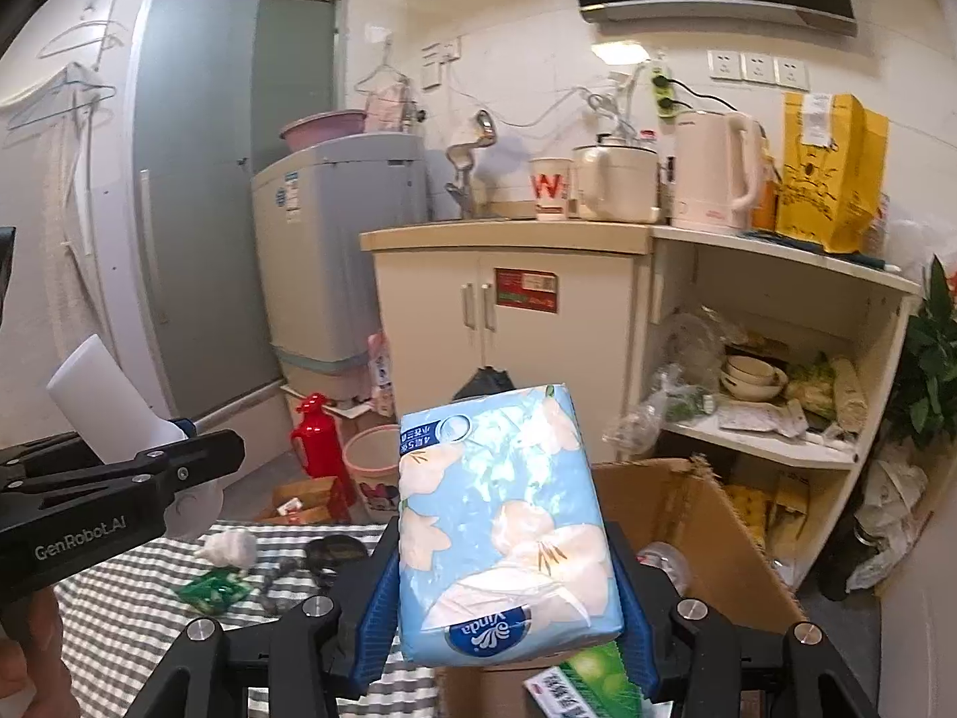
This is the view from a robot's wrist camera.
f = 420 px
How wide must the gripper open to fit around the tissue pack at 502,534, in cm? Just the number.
5.1
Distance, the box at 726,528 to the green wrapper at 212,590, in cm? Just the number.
48.7
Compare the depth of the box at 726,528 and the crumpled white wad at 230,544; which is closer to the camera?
box
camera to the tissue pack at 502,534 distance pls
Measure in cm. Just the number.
9.6
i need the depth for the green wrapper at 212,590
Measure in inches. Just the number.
12.6
